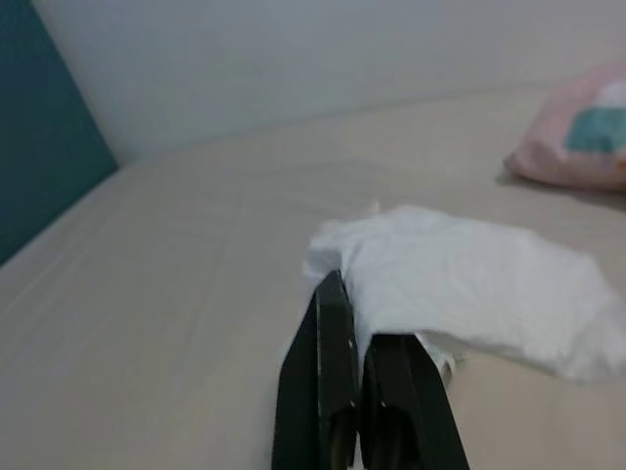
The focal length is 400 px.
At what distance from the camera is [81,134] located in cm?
80.8

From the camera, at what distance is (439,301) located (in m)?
0.080

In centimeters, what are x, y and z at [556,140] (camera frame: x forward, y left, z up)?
(35.6, -22.0, 8.3)

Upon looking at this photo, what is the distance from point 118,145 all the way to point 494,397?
0.956 meters

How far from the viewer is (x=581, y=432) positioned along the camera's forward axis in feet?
0.674

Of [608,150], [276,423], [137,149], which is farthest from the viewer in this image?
[137,149]

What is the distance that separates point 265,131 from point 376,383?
80.7 cm

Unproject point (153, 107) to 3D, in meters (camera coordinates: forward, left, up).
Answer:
(0.880, 0.361, 0.279)

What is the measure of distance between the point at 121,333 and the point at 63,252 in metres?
0.294

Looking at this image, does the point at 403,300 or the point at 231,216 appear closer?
the point at 403,300

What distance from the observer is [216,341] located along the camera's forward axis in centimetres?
34.6

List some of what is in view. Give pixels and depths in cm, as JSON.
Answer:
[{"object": "white crumpled cloth", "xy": [460, 279], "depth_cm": 8.7}]

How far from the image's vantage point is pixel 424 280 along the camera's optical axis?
3.35 inches

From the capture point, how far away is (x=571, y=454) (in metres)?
0.200

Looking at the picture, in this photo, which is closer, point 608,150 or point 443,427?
point 443,427

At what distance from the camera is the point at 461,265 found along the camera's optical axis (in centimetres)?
9.2

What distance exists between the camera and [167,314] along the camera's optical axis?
1.309 ft

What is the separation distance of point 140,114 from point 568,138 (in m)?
0.846
